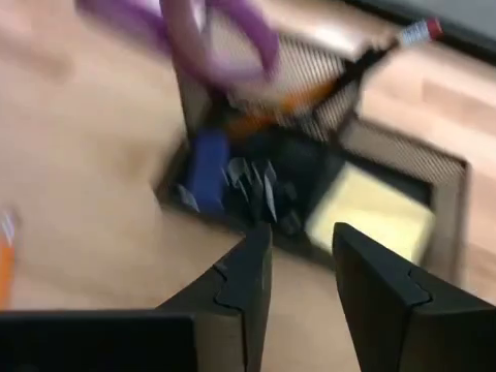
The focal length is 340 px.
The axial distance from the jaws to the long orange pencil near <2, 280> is 3.3 in.
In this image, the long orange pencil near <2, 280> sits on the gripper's left.
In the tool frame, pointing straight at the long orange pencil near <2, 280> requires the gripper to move down.
